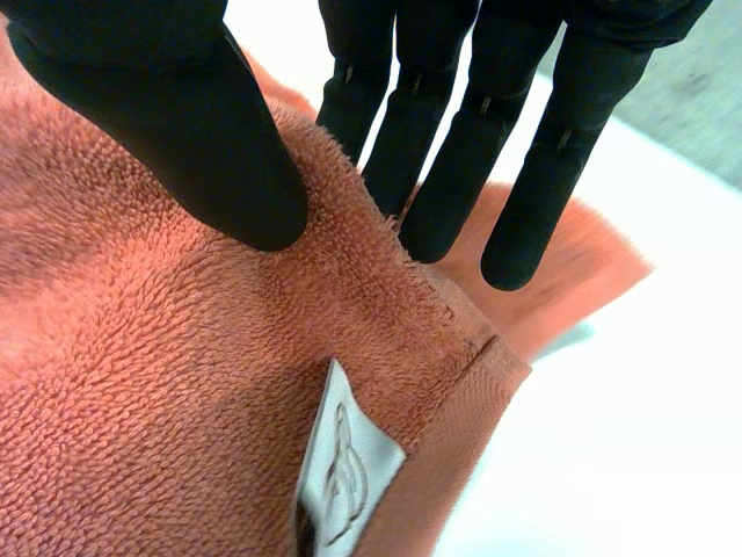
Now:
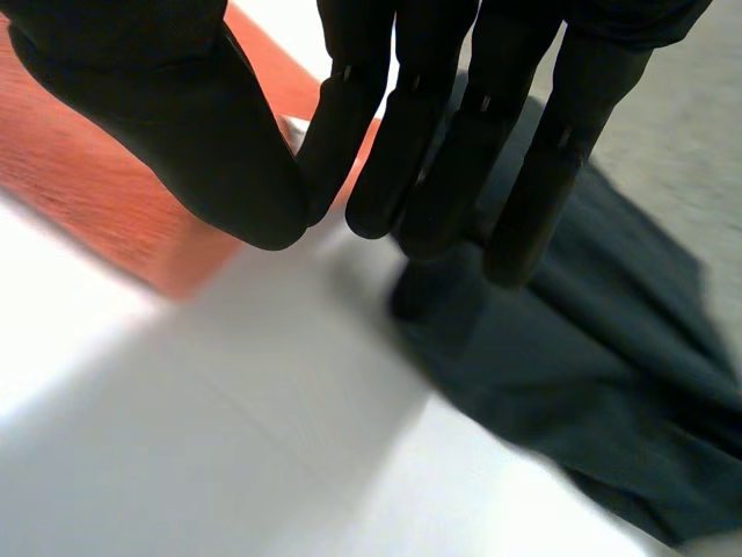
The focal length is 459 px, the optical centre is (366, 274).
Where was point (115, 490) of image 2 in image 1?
out of view
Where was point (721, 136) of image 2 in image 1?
out of view
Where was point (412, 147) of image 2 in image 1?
moved
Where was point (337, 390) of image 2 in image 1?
out of view
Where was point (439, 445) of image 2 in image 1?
out of view
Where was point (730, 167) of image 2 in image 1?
out of view
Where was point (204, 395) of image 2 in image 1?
out of view
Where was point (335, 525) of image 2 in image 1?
out of view
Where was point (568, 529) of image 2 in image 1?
out of view
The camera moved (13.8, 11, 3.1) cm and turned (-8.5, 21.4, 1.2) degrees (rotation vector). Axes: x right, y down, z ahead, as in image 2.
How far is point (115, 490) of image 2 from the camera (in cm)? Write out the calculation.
Match in image 1: out of view, so can't triangulate
Depth by eye ≈ 10.8 cm
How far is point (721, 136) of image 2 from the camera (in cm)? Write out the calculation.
Match in image 1: out of view, so can't triangulate
Depth by eye ≈ 49.9 cm
